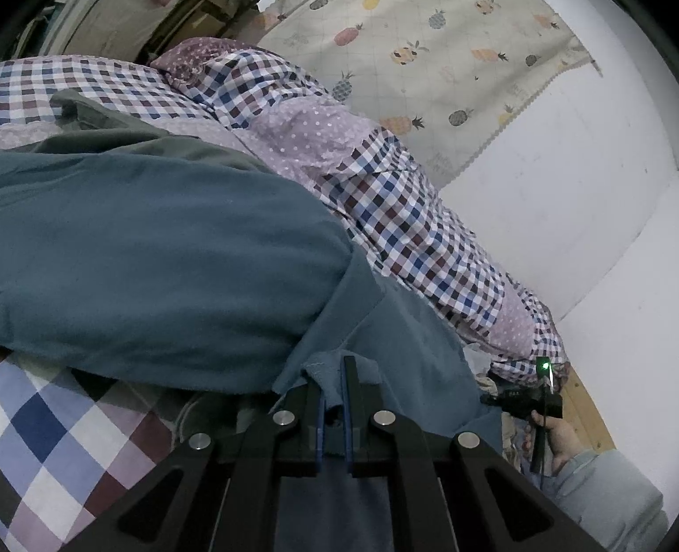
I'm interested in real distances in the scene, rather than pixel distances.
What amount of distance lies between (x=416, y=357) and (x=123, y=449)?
0.695 ft

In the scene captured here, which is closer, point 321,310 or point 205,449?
point 205,449

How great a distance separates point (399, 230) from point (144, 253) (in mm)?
623

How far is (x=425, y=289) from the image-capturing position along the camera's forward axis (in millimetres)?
710

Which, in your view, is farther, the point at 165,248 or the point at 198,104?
the point at 198,104

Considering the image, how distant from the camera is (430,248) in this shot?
2.233 feet

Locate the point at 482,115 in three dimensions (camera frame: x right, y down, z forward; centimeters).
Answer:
(61.6, -70.4, 90.6)

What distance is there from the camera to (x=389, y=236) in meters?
0.676

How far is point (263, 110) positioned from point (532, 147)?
3.760ft

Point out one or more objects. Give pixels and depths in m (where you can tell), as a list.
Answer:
- pineapple-print cloth (424, 41)
- checked bedcover (402, 218): 0.655 m
- teal-blue shirt (159, 262): 0.107 m
- white wall (557, 187)

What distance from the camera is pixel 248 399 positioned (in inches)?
5.20

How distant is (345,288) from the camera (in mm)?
161

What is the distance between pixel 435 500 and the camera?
0.042 meters

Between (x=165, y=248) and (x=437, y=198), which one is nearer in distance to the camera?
(x=165, y=248)

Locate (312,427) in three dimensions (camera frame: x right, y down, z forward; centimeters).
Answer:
(-0.8, 4.6, 7.4)

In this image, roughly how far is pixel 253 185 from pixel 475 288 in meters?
0.722

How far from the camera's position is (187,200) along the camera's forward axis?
0.129m

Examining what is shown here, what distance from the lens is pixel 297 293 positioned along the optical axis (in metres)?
0.143
